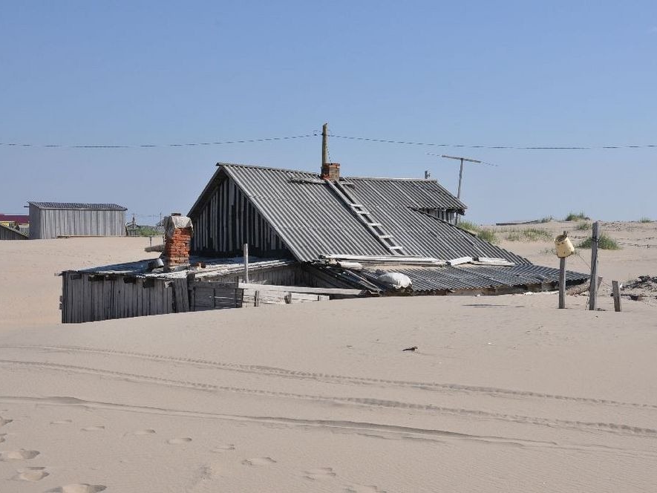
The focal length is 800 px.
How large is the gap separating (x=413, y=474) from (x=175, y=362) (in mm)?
4699

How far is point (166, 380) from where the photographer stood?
27.1 feet

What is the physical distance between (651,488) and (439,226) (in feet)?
60.8

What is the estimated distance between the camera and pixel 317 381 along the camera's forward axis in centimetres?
803

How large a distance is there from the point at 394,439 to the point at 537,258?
104 ft

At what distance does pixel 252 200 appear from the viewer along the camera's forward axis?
19.5 meters

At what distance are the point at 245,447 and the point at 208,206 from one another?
1600 centimetres

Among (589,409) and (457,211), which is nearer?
(589,409)

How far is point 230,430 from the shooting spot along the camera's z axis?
6.27 m

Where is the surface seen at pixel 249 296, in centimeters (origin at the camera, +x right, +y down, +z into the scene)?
(-145, 92, 1483)

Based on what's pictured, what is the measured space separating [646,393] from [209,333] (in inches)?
240

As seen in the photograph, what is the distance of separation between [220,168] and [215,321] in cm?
892

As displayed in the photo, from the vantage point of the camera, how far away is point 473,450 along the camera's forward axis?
564 centimetres

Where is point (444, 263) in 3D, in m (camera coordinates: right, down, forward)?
(2.96, 0.43, 20.41)

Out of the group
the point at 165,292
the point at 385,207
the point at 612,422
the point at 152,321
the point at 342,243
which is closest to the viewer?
the point at 612,422

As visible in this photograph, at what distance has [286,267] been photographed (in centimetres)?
1837

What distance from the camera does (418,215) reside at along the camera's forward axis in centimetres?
2359

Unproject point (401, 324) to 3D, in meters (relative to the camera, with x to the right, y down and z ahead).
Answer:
(1.04, 1.10, 11.28)

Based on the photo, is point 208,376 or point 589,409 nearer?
point 589,409

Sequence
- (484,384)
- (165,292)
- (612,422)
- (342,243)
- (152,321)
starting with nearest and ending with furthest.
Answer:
(612,422) < (484,384) < (152,321) < (165,292) < (342,243)

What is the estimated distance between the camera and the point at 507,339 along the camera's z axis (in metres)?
9.77

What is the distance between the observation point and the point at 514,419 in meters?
6.39

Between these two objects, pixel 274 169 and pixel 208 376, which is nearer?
pixel 208 376
